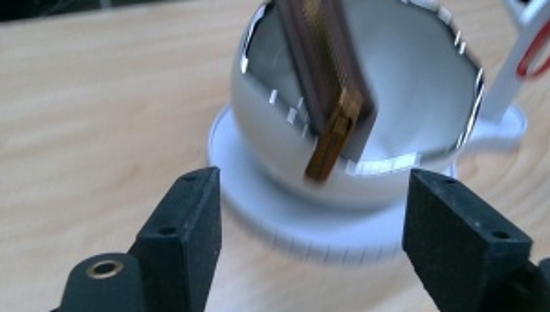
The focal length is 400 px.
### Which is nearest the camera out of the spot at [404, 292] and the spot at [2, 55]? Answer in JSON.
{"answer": "spot at [404, 292]"}

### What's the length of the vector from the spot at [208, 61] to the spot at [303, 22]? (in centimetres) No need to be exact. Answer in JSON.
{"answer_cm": 22}

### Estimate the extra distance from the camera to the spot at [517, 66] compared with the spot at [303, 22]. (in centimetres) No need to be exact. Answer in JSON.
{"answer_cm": 9}

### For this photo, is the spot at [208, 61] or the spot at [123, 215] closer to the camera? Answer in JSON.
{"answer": "spot at [123, 215]"}

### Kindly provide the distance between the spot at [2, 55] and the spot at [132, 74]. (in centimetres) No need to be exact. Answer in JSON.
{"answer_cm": 11}

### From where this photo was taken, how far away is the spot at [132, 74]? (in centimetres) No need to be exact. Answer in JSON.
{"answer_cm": 34}

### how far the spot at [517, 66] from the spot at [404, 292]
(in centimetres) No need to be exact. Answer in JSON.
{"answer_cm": 16}

